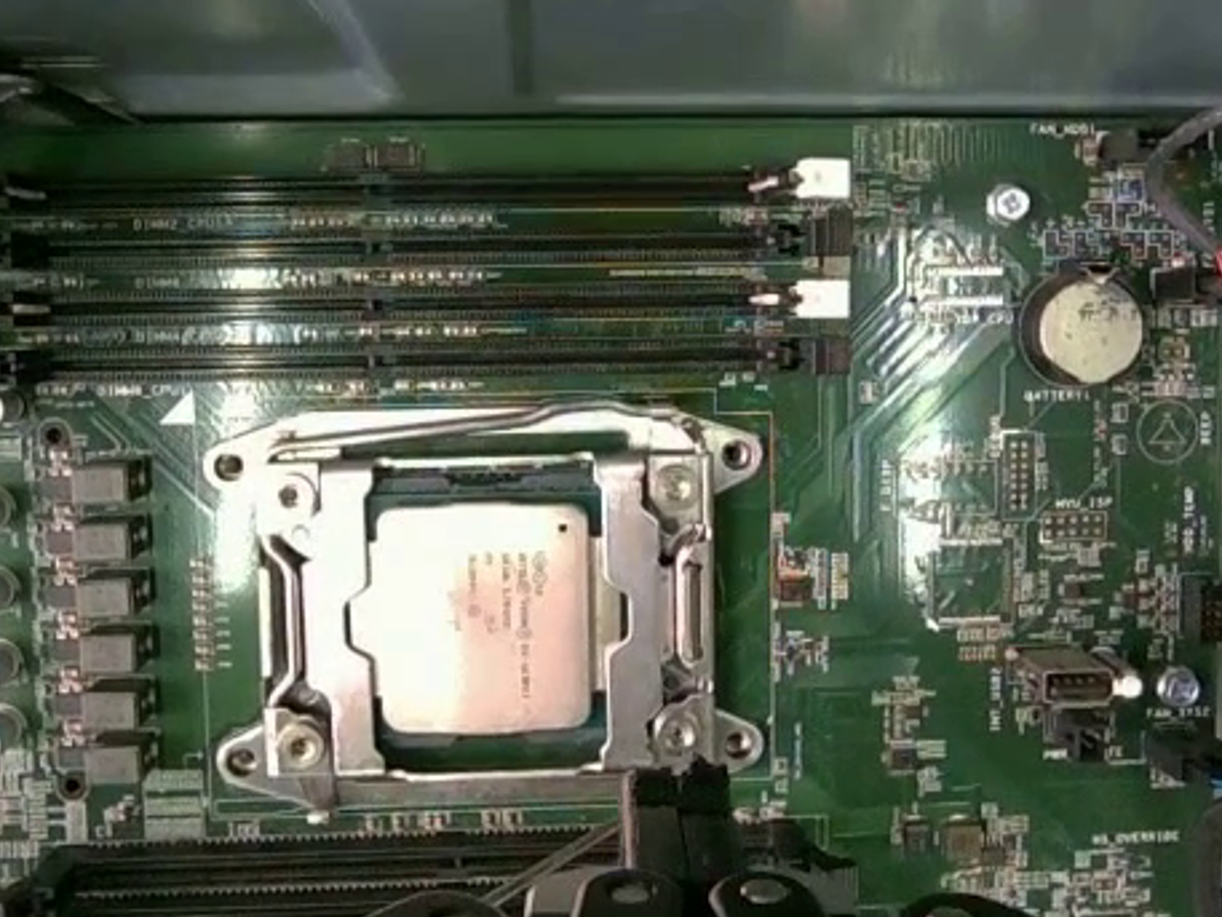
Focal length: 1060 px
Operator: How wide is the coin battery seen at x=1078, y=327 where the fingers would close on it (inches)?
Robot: That'd be about 0.9 inches.
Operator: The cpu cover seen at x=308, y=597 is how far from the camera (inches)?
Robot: Roughly 7.5 inches.
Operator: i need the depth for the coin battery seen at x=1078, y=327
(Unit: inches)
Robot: Depth: 7.7 inches.
